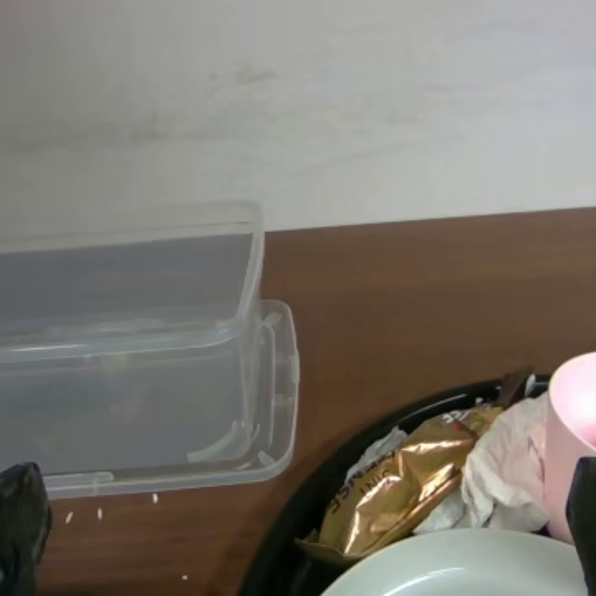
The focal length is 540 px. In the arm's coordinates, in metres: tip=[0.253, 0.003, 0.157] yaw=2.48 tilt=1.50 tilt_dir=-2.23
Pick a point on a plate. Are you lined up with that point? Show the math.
Plate: pixel (479, 562)
Where the gripper would land if lowered straight down: below the picture
Offset right in the picture ≈ 0.064 m
Offset up in the picture ≈ 0.082 m
Picture right, in the arm's axes = (cos(yaw), sin(yaw)) = (cos(2.48), sin(2.48)) = (-0.789, 0.614)
Picture up, in the arm's axes = (-sin(yaw), cos(yaw)) = (-0.614, -0.789)
Move = offset right × picture right + offset up × picture up = 0.064 × (-0.789, 0.614) + 0.082 × (-0.614, -0.789) = (-0.101, -0.025) m
Target = tip + move = (0.253, 0.003) + (-0.101, -0.025) = (0.152, -0.022) m
Length of the move = √((-0.101)² + (-0.025)²) = 0.104 m
Lined up (within 0.02 m)? 0.104 ≥ 0.02, so no
